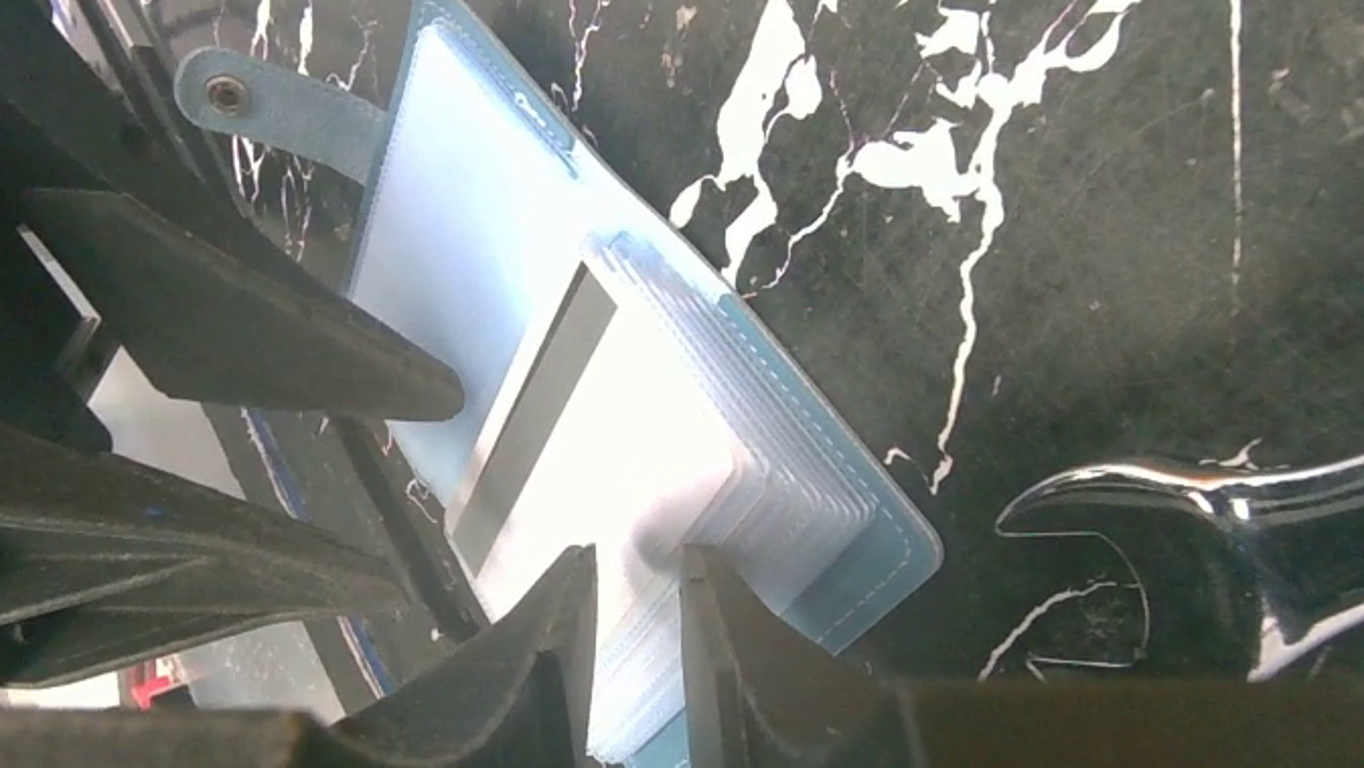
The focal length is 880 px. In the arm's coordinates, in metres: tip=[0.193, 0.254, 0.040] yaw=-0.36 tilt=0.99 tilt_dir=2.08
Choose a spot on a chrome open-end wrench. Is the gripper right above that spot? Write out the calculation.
Chrome open-end wrench: pixel (1249, 542)
Going straight down, the gripper lands at: (654, 535)
Gap right in the image ≈ 0.085 m
Gap up in the image ≈ 0.021 m
Image right, in the arm's axes = (cos(yaw), sin(yaw)) = (cos(-0.36), sin(-0.36)) = (0.936, -0.352)
Image up, in the arm's axes = (-sin(yaw), cos(yaw)) = (0.352, 0.936)
Move = gap right × image right + gap up × image up = 0.085 × (0.936, -0.352) + 0.021 × (0.352, 0.936) = (0.087, -0.010) m
Target = tip + move = (0.193, 0.254) + (0.087, -0.010) = (0.280, 0.244) m
Length of the move = √(0.087² + (-0.010)²) = 0.088 m
Lined up (within 0.02 m)? 0.088 ≥ 0.02, so no
